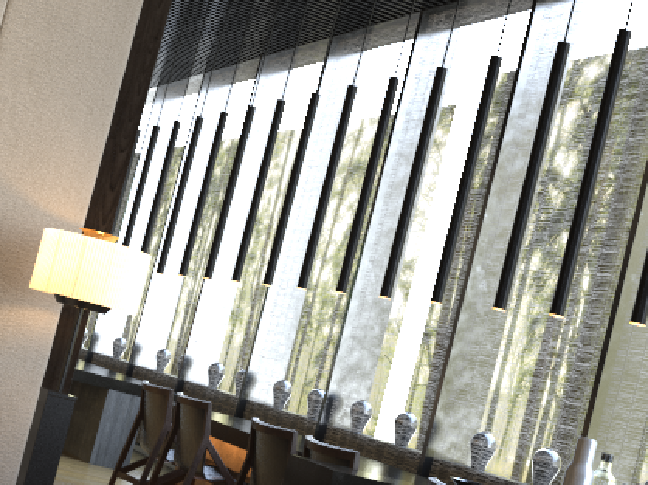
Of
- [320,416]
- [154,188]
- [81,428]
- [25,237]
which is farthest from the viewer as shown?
[154,188]

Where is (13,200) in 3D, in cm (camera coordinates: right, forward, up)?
(-110, 478, 15)

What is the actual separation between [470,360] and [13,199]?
15.2 ft

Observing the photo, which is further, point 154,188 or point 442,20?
point 154,188

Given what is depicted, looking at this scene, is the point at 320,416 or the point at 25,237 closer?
the point at 25,237

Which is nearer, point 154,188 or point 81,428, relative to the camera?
point 81,428

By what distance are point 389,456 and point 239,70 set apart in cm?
563

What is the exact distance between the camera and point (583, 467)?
5.57 meters

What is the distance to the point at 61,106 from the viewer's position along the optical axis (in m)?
4.85

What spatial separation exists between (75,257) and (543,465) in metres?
4.18

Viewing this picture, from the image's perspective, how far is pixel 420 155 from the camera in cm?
736

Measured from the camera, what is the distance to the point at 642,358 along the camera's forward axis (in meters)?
7.30

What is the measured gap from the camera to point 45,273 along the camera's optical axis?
444cm

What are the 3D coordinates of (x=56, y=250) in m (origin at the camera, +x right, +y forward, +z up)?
(-0.88, 4.44, -0.02)

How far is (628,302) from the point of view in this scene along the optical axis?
7.52m

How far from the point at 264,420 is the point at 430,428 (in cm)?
257

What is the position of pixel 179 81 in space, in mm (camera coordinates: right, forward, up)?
(-1603, 15116, 1783)

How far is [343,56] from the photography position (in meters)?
11.6

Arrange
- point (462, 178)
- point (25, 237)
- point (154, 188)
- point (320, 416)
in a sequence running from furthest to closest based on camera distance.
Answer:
1. point (154, 188)
2. point (320, 416)
3. point (462, 178)
4. point (25, 237)

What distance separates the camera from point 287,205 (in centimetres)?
870

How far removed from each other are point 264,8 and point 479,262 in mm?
3545

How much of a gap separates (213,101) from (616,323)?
7437mm

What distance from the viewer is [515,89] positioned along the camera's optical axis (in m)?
8.98
